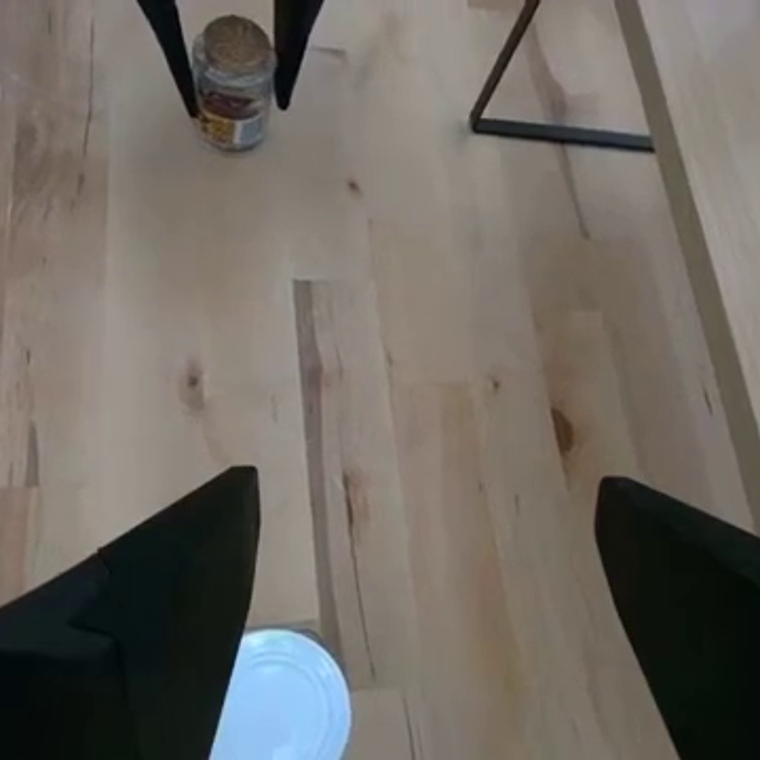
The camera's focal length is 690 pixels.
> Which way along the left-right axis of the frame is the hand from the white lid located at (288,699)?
Right.
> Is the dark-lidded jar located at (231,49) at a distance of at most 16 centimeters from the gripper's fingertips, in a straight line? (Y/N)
N.
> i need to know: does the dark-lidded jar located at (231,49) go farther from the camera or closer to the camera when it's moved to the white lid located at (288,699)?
Closer.
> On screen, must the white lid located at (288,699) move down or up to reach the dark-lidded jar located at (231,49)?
Up.
